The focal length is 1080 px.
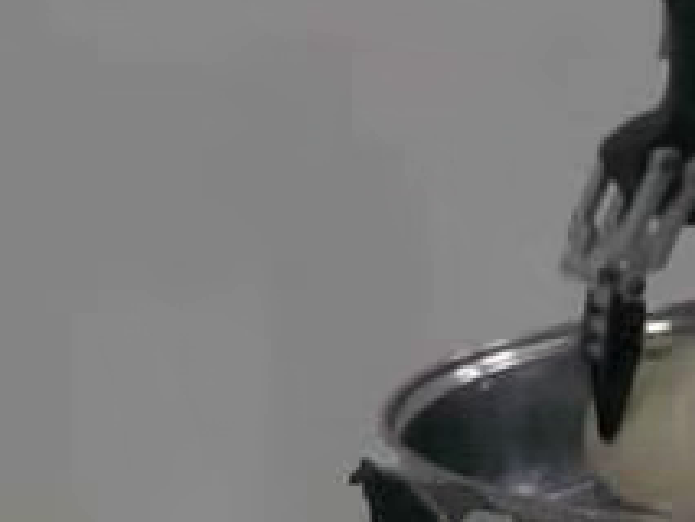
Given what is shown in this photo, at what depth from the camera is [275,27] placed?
65.9 cm

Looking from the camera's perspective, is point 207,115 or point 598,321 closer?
point 598,321

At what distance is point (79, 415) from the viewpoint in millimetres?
653

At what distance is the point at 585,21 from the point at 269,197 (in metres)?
0.229

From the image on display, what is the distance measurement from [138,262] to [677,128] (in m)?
0.351

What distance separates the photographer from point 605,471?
43.5 cm

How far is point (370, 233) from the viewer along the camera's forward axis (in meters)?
0.697

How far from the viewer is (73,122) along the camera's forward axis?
0.628 m

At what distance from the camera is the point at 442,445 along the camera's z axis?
0.442 metres

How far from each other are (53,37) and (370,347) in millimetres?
279

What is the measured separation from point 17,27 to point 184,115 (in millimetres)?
113

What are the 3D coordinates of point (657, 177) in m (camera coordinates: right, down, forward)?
(0.101, -0.028, 0.394)

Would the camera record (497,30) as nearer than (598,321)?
No

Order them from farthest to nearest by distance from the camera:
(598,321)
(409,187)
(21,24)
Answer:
(409,187) → (21,24) → (598,321)

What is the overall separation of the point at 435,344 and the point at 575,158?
149mm

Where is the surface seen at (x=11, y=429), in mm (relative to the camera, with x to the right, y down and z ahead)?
(-207, 105, 641)

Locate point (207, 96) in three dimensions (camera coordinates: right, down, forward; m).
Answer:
(-0.086, -0.100, 0.652)

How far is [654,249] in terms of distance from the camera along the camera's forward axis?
397 millimetres

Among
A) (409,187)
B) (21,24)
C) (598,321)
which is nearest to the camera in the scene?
(598,321)

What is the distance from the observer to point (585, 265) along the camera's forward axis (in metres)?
0.401

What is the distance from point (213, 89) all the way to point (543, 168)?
219mm

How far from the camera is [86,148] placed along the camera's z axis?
0.632 metres
